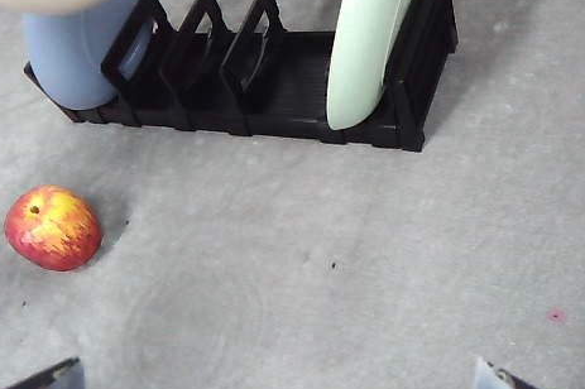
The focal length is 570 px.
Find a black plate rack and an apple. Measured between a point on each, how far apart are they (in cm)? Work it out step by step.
Black plate rack: at (248, 81), depth ≈ 52.3 cm
Apple: at (51, 226), depth ≈ 48.1 cm
Gap in the image plane ≈ 21.2 cm
Depth gap = 52.3 - 48.1 = 4.2 cm
Straight-line distance = √(gap in the image plane² + depth gap²) = √(21.2² + 4.2²) = 21.6 cm
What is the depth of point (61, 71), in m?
0.502
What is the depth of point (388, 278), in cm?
42.1
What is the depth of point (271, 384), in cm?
41.5
